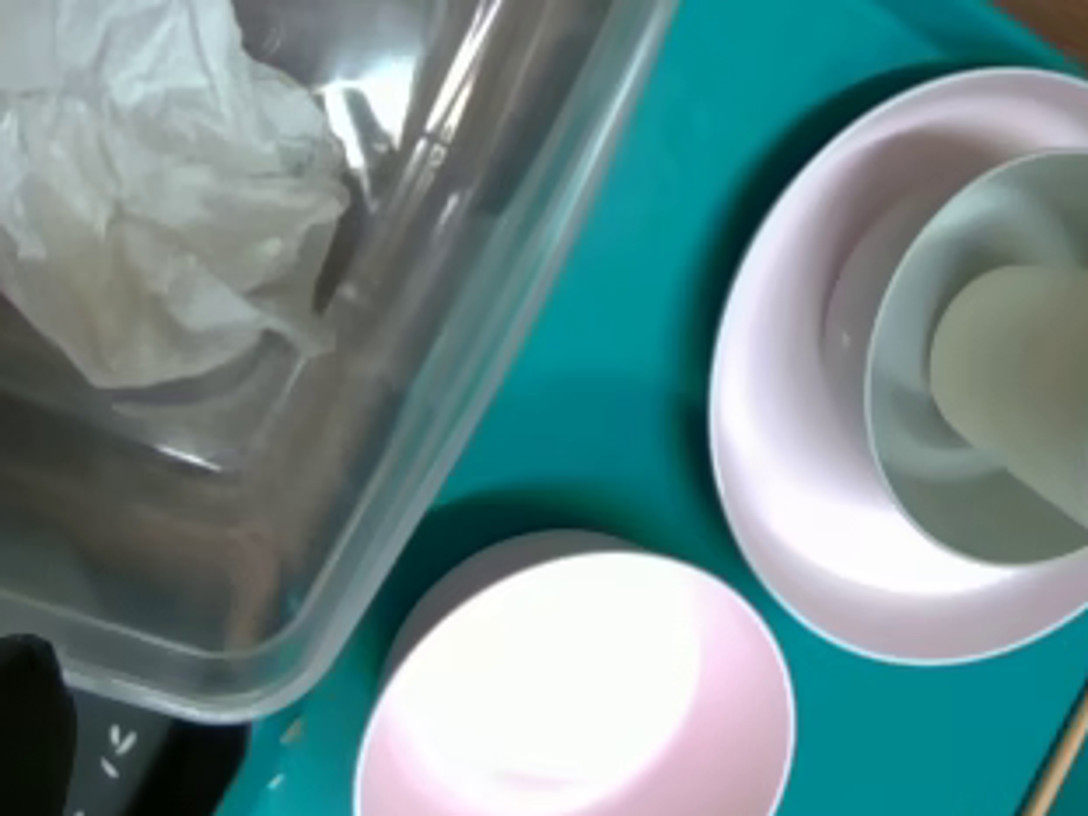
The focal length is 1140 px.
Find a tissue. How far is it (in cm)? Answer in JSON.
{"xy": [43, 89], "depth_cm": 24.0}
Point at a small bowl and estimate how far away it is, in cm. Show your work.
Pixel: (582, 726)
Edges: (369, 728), (792, 728)
Size in the image = 792 − 369 = 423 px
True size ≈ 11.6 cm
Distance from the camera = focal length × true size / size in the image = 1140 × 11.6 / 423 = 31.3 cm
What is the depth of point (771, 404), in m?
0.340
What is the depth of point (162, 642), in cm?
20.8
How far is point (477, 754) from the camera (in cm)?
32.9
